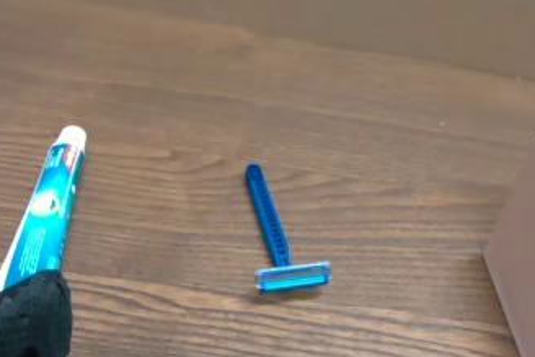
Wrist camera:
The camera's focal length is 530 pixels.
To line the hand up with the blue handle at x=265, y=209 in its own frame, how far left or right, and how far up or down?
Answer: 0.046 meters to the left / 0.140 meters down
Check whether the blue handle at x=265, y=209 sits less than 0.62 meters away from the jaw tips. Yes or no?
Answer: yes
